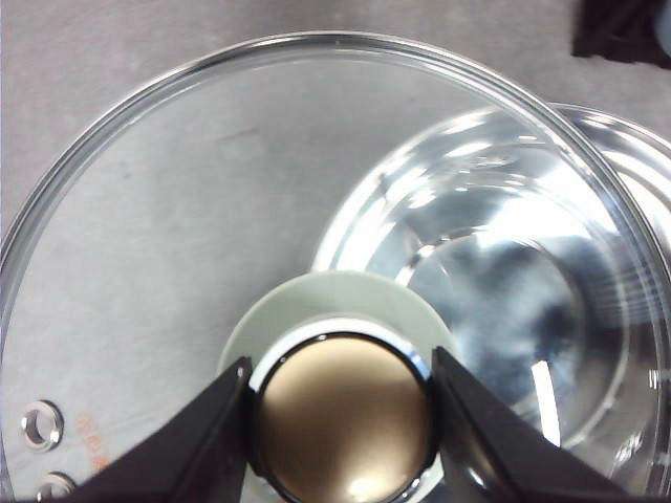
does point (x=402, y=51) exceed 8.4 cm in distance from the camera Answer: yes
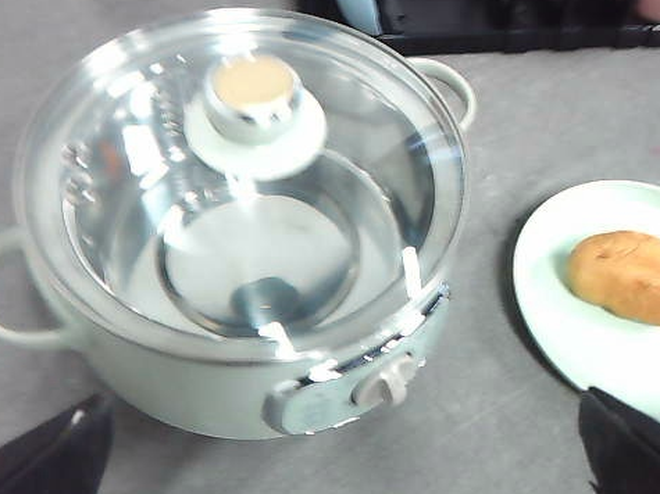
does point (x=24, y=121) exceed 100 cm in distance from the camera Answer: no
